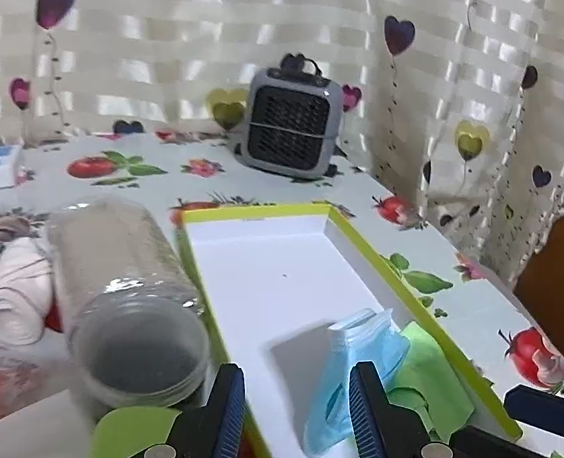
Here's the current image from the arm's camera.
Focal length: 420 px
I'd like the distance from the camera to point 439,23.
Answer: 0.530 m
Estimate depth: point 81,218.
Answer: 0.272 m
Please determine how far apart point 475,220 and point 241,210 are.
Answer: 0.777 m
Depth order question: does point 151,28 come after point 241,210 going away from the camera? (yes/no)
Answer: yes
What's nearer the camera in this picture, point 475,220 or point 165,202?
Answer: point 165,202
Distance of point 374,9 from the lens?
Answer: 0.594 m
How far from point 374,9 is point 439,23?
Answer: 0.115 m
